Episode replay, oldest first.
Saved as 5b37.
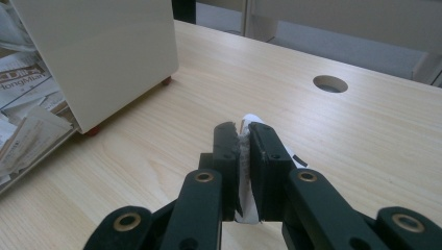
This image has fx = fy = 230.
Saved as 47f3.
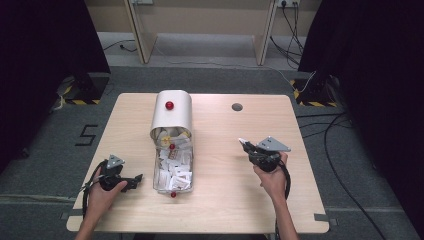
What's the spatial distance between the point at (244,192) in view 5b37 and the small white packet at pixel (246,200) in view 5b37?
Approximately 0.003 meters
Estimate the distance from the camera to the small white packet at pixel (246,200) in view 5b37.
Approximately 0.093 meters
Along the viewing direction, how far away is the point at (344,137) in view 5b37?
Approximately 0.254 meters
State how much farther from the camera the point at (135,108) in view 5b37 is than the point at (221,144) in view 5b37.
Approximately 0.199 meters
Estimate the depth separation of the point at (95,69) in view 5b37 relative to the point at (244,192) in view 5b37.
Approximately 0.118 meters
